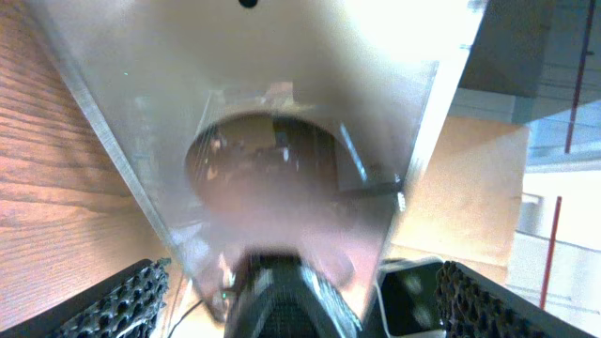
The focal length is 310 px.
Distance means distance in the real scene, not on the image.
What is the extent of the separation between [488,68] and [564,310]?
8.521 feet

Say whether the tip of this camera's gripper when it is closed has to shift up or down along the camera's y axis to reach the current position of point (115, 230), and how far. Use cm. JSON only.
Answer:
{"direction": "down", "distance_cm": 3.8}

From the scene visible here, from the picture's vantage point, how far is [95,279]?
0.337m

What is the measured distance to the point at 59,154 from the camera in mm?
264

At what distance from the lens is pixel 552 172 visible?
1.960m

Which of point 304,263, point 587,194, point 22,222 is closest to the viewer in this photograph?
point 304,263

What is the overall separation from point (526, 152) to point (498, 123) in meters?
0.112

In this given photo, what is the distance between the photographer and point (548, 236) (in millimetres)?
2524

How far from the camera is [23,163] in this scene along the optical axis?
235 millimetres

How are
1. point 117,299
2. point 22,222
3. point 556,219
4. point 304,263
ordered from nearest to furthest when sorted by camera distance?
point 117,299, point 304,263, point 22,222, point 556,219

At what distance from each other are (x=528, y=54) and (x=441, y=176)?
0.413m

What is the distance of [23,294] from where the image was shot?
0.257 meters

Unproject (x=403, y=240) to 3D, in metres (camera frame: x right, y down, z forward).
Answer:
(0.291, 0.208, 0.885)

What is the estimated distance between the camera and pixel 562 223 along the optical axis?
8.101 feet

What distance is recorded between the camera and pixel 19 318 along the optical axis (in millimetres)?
257

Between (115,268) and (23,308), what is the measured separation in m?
0.109

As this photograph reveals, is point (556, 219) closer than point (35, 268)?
No

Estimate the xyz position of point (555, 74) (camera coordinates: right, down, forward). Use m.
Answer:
(0.714, -0.268, 0.854)

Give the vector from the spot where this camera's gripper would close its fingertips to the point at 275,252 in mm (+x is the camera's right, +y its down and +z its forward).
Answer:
(-8, -7, 2)

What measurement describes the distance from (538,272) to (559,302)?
24.2cm

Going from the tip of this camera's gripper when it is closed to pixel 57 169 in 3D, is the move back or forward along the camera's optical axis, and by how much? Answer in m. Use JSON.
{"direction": "forward", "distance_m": 0.170}

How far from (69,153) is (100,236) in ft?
0.347

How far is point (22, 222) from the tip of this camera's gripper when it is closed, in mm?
270

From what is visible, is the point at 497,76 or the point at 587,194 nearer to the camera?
the point at 497,76

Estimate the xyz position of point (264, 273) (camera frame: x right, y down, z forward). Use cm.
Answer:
(-1.3, 3.4, 10.0)

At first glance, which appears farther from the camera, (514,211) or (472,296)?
(514,211)

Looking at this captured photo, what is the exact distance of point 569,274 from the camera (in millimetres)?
2396
